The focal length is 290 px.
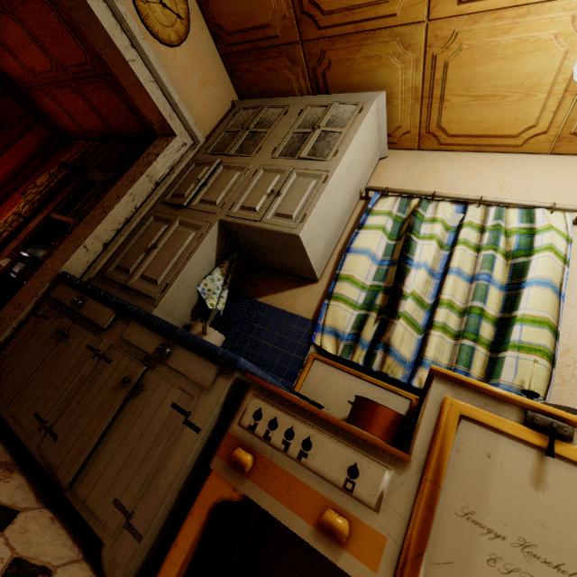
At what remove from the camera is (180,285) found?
5.79 ft

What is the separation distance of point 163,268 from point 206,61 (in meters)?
1.80

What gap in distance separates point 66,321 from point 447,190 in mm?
2571

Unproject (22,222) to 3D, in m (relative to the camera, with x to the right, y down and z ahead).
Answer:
(-3.66, -0.91, 3.97)

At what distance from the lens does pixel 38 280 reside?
6.11ft

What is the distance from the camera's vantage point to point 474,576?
692 millimetres

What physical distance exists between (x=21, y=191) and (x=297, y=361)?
5478 millimetres

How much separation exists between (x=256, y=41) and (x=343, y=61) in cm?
70

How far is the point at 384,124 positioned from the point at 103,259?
2.28 metres

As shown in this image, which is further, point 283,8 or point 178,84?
point 178,84

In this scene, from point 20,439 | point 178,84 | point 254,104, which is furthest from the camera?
point 254,104

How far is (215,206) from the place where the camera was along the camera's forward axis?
6.48 ft

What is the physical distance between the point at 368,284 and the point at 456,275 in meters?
0.50

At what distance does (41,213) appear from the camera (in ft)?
12.6

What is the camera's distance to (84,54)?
124 inches

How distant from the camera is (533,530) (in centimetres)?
70

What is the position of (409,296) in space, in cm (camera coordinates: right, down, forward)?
(68, 4, 162)

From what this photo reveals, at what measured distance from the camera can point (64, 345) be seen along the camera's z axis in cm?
151

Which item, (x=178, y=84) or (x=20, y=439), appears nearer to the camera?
(x=20, y=439)

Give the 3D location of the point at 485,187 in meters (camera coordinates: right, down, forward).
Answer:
(1.35, -0.69, 1.97)

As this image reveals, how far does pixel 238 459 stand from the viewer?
3.18ft

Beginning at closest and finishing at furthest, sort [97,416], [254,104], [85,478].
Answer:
[85,478]
[97,416]
[254,104]

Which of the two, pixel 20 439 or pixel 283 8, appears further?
pixel 283 8
